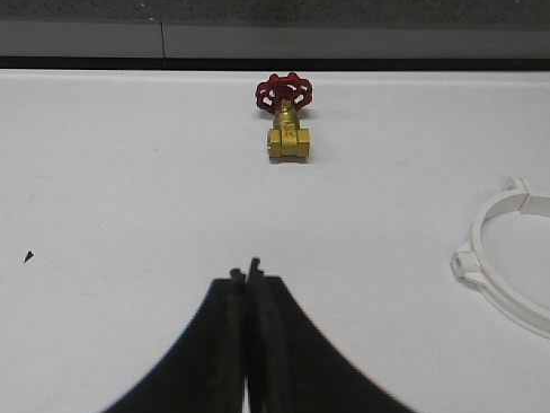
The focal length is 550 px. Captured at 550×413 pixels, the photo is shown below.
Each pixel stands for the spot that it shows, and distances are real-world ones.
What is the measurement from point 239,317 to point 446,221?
367 mm

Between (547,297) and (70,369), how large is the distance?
0.32 m

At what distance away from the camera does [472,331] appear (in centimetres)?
38.0

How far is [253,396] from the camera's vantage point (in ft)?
0.35

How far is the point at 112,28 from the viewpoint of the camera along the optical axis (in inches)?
20.33

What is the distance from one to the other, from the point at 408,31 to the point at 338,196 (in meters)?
0.20

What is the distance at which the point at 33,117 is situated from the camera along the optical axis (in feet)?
1.61

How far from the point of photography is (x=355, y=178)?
1.533 feet

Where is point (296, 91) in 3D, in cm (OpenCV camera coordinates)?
(1.9, -10.2, 49.0)

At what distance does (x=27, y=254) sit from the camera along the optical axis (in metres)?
0.39

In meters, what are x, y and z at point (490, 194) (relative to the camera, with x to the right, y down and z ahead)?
(0.176, -0.010, 0.466)

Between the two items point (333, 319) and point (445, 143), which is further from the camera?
point (445, 143)

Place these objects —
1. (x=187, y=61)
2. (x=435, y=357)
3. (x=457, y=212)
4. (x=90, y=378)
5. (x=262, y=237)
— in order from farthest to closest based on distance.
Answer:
(x=187, y=61) → (x=457, y=212) → (x=262, y=237) → (x=435, y=357) → (x=90, y=378)

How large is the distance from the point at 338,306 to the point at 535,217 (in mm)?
185

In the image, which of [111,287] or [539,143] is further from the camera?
[539,143]

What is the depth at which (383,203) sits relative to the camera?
0.45 meters

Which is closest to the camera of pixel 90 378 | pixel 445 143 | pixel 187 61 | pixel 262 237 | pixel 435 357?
pixel 90 378

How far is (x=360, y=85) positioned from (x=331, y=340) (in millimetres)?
284

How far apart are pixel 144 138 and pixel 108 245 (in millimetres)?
120

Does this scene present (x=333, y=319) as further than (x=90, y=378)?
Yes

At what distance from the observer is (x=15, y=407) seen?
12.69 inches

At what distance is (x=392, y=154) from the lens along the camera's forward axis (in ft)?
1.61

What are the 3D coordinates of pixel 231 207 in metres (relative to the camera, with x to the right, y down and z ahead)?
(-0.035, 0.000, 0.438)
